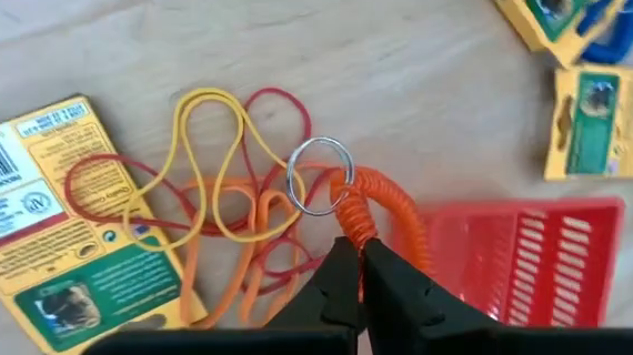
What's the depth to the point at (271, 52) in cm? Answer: 17.3
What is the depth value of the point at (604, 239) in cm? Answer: 22.1
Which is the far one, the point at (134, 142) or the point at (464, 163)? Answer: point at (464, 163)
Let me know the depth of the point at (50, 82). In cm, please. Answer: 15.2
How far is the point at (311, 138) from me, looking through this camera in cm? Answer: 18.6
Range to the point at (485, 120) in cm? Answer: 21.3
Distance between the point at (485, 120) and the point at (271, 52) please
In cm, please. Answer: 13.1
